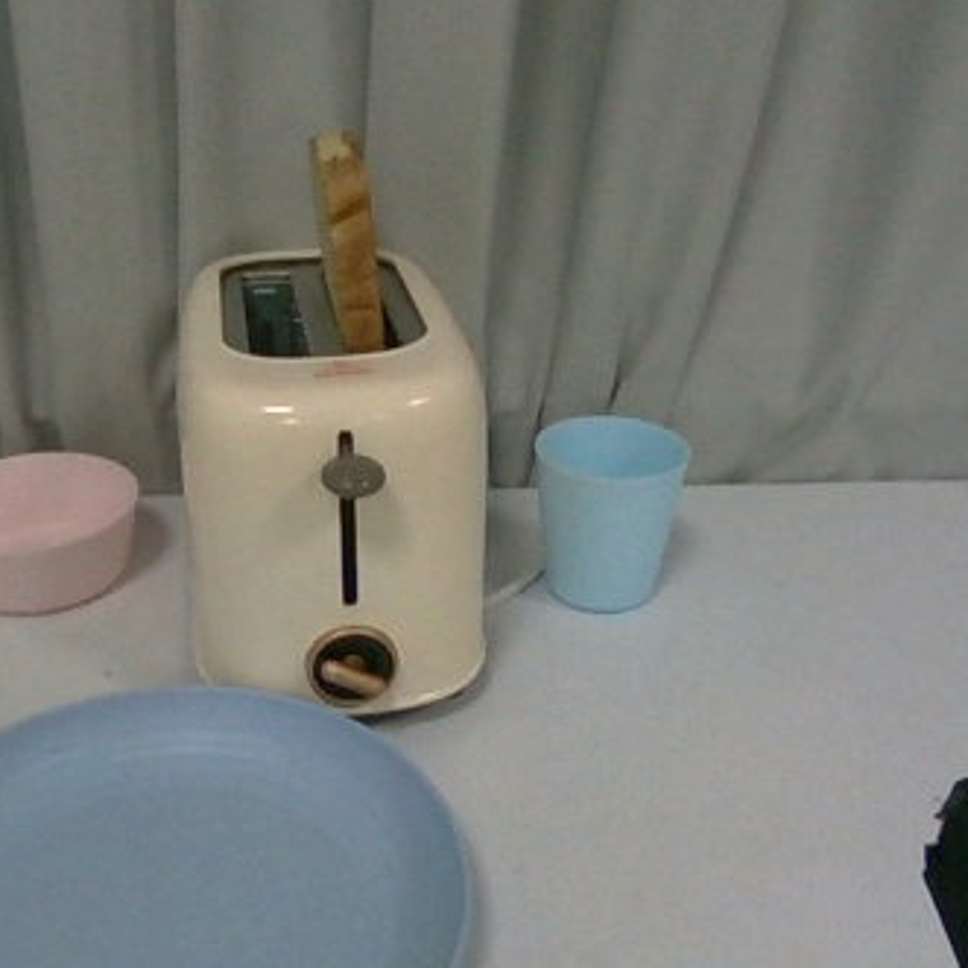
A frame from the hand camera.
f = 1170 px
(1) Determine, in the wrist camera frame, whether the TCP must shift up or down to point straight at the blue plate seen at (226, 934). Answer in a sentence.
Solution: Going by the hand-eye camera, the hand must shift toward the blue plate seen at (226, 934) down.
(2) Must the jaws be moved left so they line up with the blue plate seen at (226, 934)?
Solution: yep
(3) Current distance from fingertips to the toaster seen at (334, 466)? Answer in a sentence.
Solution: Measured at the fingertips, my distance to the toaster seen at (334, 466) is 35.6 centimeters.
(4) Is the blue plate seen at (226, 934) beyond where the jaws end up after a 9 centimeters advance along their pointing direction?
Solution: yep
